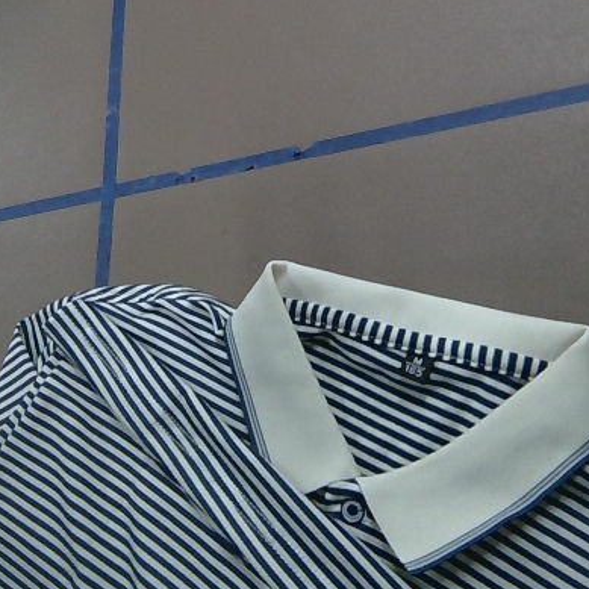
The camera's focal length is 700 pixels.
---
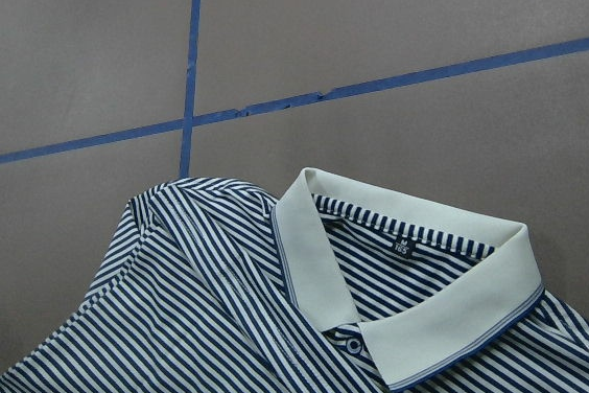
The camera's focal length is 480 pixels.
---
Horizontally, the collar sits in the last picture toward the right.
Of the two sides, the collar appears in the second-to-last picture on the right.
